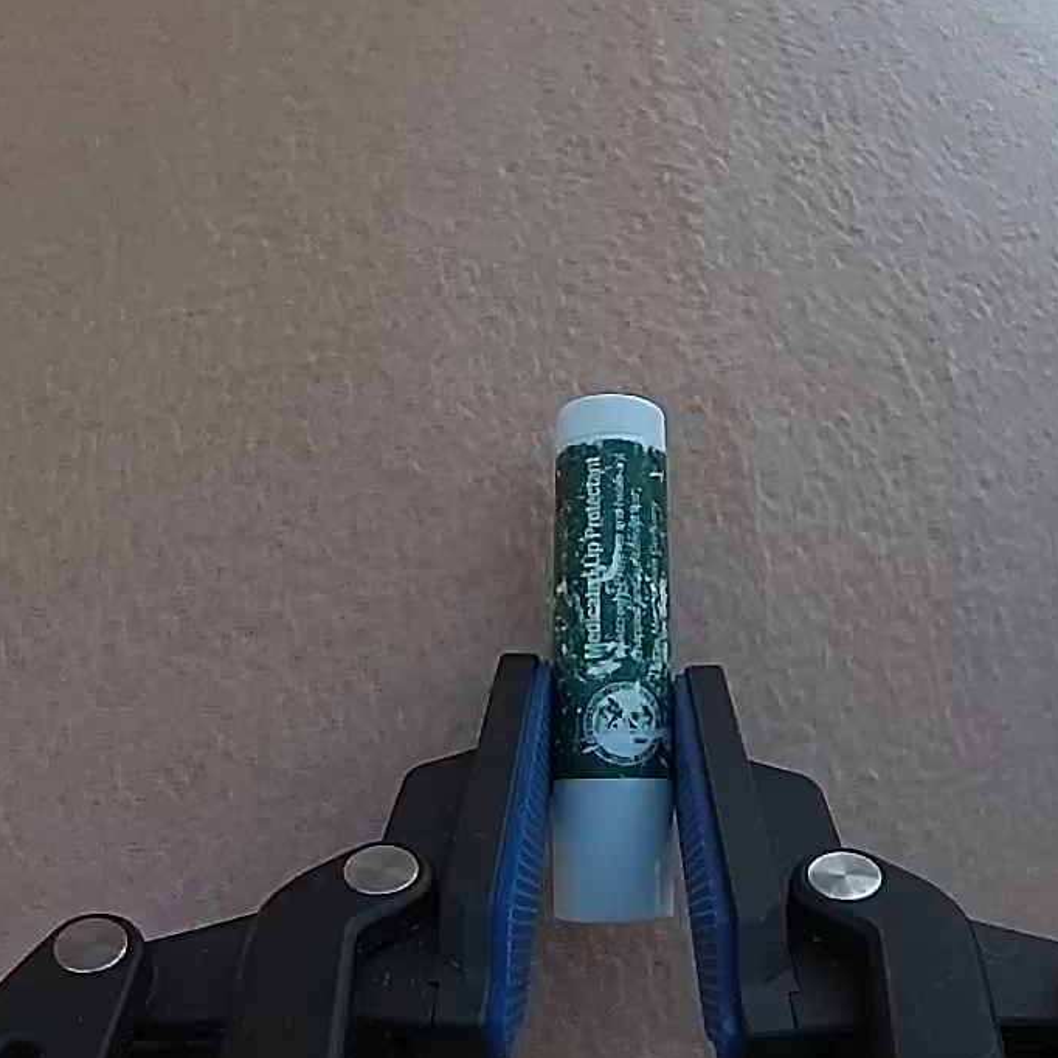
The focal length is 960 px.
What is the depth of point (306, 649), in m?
0.128
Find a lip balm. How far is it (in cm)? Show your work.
Position in the image: (608, 573)
Opposite edges: (549, 660), (670, 657)
Size in pixels = √((670 − 549)² + (660 − 657)²) = 121 px
True size ≈ 1.5 cm
Distance = focal length × true size / size in pixels = 960 × 1.5 / 121 = 11.9 cm
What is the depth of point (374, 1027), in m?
0.066
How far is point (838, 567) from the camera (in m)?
0.159
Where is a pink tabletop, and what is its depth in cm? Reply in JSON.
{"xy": [138, 186], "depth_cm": 14.7}
